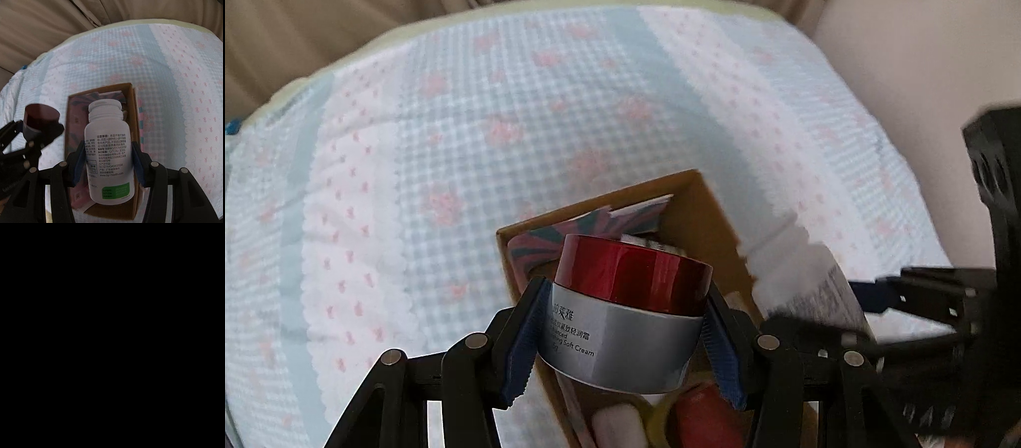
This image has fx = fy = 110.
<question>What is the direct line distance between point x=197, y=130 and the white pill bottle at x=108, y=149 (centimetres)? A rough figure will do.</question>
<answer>Approx. 27 cm.</answer>
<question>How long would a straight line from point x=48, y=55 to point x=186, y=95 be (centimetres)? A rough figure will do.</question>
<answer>Approx. 80 cm.</answer>
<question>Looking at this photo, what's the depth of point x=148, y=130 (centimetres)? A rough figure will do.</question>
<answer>Approx. 26 cm.</answer>
